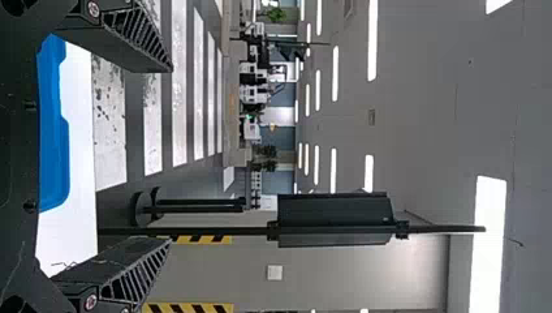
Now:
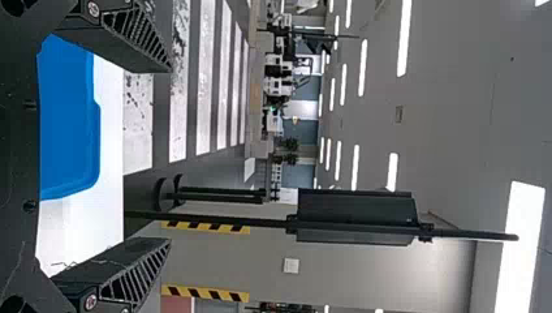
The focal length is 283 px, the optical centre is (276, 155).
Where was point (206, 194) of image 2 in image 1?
[185, 206]
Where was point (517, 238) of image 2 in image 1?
[485, 229]
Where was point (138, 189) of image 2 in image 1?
[113, 205]
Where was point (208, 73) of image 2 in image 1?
[182, 83]
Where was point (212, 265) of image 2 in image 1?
[194, 278]
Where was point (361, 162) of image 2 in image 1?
[338, 165]
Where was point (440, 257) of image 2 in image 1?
[417, 253]
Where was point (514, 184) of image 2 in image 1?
[480, 179]
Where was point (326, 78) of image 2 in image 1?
[300, 85]
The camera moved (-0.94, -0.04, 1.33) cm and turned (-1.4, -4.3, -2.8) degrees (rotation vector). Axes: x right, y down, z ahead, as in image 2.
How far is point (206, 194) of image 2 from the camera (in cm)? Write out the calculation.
In image 1: (185, 206)
Lens distortion: small
Without the rotation = (185, 206) rotated by (1.4, 4.3, 2.8) degrees = (206, 194)
Shift in x = 206 - 206 = 0 px, too small to triangulate
Estimated depth ≈ 251.3 cm
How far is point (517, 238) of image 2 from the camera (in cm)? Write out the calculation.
In image 1: (485, 229)
Lens distortion: small
Without the rotation = (485, 229) rotated by (1.4, 4.3, 2.8) degrees = (514, 237)
Shift in x = 514 - 517 = -3 px, too small to triangulate
Estimated depth ≈ 157.3 cm
